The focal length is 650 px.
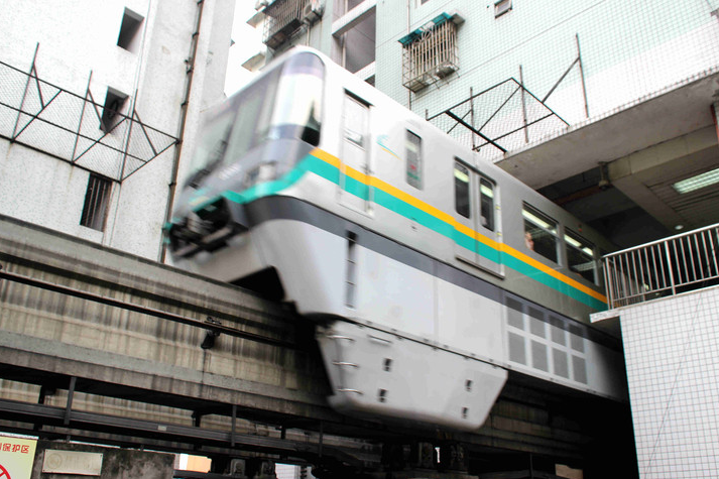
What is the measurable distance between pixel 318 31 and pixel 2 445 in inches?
674

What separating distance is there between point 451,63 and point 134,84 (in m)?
6.93

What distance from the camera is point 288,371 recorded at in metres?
6.37

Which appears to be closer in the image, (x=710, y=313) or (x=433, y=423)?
(x=433, y=423)

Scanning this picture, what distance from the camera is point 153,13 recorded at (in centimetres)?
1532

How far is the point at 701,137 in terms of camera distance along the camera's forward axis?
9.43 m

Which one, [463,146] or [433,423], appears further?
[463,146]

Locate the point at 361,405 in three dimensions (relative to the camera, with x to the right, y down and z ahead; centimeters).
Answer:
(2, 148, 581)

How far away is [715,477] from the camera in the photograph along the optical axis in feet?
23.6

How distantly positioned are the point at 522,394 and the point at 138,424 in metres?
5.41

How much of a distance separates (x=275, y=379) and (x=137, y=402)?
1266 millimetres

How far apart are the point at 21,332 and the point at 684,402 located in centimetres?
710

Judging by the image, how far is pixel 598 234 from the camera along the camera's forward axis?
11105 mm

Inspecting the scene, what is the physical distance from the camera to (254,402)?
599 cm

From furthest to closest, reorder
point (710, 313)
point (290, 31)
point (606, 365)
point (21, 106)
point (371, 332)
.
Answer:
point (290, 31) → point (21, 106) → point (606, 365) → point (710, 313) → point (371, 332)

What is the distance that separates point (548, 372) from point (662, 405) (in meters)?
1.39

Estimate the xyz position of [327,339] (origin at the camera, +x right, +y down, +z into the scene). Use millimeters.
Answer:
(-287, 892, 5833)

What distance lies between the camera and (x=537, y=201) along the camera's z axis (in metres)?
9.42

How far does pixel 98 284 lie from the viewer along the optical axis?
17.6 feet

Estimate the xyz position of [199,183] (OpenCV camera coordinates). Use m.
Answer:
(-1.68, -0.59, 6.91)

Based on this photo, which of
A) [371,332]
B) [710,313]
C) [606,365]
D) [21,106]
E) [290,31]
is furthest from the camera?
[290,31]

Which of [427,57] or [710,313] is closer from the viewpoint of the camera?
[710,313]

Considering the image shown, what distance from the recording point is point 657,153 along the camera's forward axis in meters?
9.91
